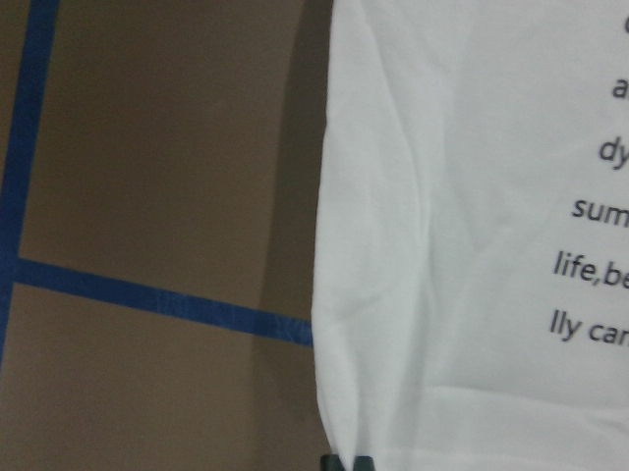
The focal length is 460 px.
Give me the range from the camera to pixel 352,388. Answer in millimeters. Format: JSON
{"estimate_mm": 154}
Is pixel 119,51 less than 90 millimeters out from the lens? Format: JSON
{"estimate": false}
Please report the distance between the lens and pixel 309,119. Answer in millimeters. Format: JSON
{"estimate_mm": 164}
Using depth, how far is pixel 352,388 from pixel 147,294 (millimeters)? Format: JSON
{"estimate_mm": 82}
